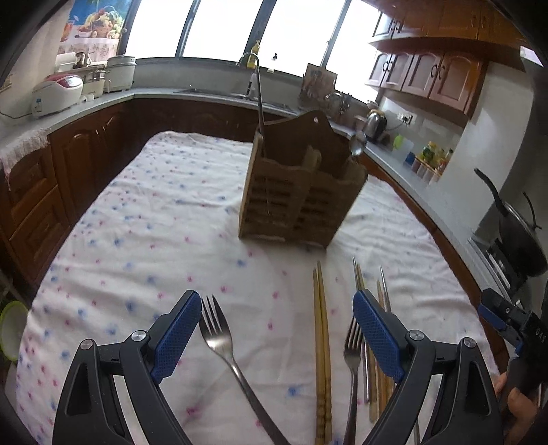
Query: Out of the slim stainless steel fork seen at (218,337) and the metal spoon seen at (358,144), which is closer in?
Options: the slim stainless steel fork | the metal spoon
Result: the slim stainless steel fork
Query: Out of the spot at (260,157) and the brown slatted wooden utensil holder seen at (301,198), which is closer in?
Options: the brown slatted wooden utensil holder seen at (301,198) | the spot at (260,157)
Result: the spot at (260,157)
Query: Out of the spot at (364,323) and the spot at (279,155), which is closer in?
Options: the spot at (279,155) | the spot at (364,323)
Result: the spot at (364,323)
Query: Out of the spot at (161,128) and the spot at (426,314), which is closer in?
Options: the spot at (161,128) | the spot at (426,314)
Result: the spot at (426,314)
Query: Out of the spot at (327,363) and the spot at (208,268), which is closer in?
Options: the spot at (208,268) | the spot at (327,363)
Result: the spot at (327,363)
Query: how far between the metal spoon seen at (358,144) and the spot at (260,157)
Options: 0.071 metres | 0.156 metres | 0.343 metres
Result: 0.156 metres
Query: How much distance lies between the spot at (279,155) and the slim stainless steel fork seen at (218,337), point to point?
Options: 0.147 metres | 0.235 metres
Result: 0.235 metres
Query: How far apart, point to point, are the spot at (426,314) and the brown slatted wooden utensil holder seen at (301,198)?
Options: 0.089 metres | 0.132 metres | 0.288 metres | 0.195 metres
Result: 0.288 metres
